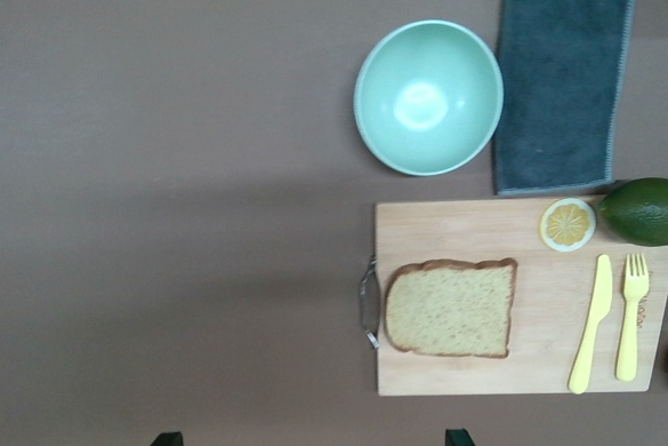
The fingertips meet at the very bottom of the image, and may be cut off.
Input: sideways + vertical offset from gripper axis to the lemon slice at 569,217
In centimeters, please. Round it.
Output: The gripper should go 25 centimeters right and 9 centimeters up.
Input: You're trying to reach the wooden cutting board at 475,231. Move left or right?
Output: Right, I think.
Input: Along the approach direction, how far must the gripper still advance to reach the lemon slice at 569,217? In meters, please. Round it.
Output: Approximately 0.31 meters.
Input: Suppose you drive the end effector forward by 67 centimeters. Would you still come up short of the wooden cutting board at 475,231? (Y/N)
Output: N
